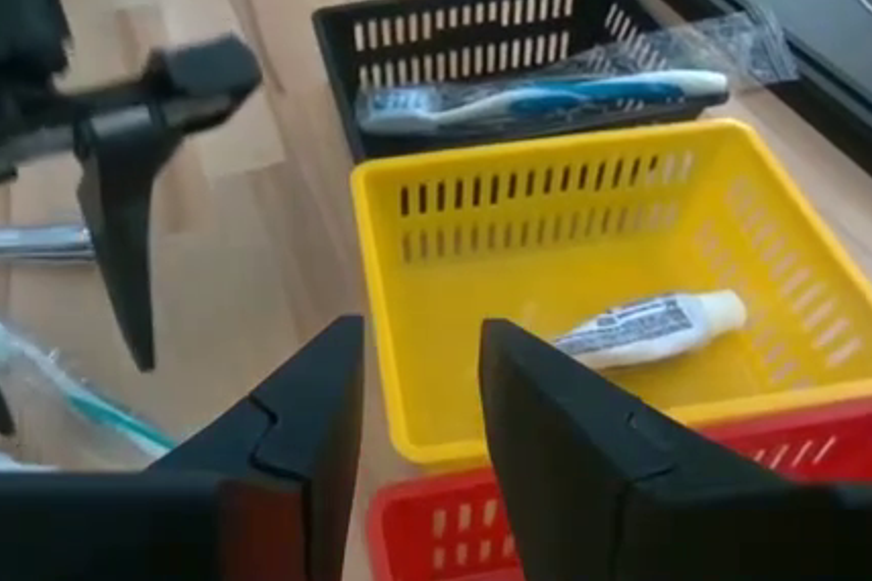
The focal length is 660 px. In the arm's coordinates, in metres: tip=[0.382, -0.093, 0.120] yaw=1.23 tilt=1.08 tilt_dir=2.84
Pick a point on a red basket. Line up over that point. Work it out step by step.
Red basket: at (842, 445)
Spot straight below the gripper: (431, 507)
Offset right in the image ≈ 0.117 m
Offset up in the image ≈ 0.018 m
Image right, in the arm's axes = (cos(yaw), sin(yaw)) = (cos(1.23), sin(1.23)) = (0.334, 0.942)
Image up, in the arm's axes = (-sin(yaw), cos(yaw)) = (-0.942, 0.334)
Move = offset right × image right + offset up × image up = 0.117 × (0.334, 0.942) + 0.018 × (-0.942, 0.334) = (0.022, 0.116) m
Target = tip + move = (0.382, -0.093) + (0.022, 0.116) = (0.404, 0.023) m
Length of the move = √(0.022² + 0.116²) = 0.118 m
Lined up already (within 0.02 m)? 0.118 ≥ 0.02, so no
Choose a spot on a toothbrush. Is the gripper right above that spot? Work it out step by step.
Toothbrush: at (542, 98)
Spot straight below the gripper: (431, 507)
Offset right in the image ≈ 0.058 m
Offset up in the image ≈ 0.177 m
Image right, in the arm's axes = (cos(yaw), sin(yaw)) = (cos(1.23), sin(1.23)) = (0.334, 0.942)
Image up, in the arm's axes = (-sin(yaw), cos(yaw)) = (-0.942, 0.334)
Move = offset right × image right + offset up × image up = 0.058 × (0.334, 0.942) + 0.177 × (-0.942, 0.334) = (-0.147, 0.114) m
Target = tip + move = (0.382, -0.093) + (-0.147, 0.114) = (0.235, 0.021) m
Length of the move = √((-0.147)² + 0.114²) = 0.186 m
Lined up (within 0.02 m)? 0.186 ≥ 0.02, so no
